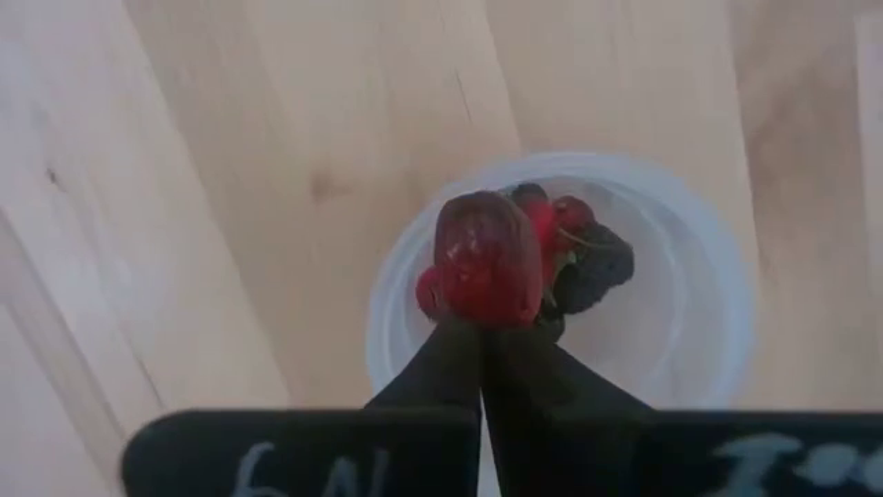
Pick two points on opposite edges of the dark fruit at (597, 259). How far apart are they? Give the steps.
Actual span: about 3.3 cm
Endpoints: (553, 291), (624, 240)
Apparent span = sqrt((624 - 553)^2 + (291 - 240)^2) = 87 px
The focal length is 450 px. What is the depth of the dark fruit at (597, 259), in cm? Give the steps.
Depth = focal length * actual span / apparent span = 450 * 3.3 / 87 = 17.1 cm
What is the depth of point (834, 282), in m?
0.204
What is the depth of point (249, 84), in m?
0.188
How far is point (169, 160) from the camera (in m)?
0.196
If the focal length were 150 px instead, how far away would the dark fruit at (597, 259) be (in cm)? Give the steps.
Depth = focal length * actual span / apparent span = 150 * 3.3 / 87 = 5.7 cm
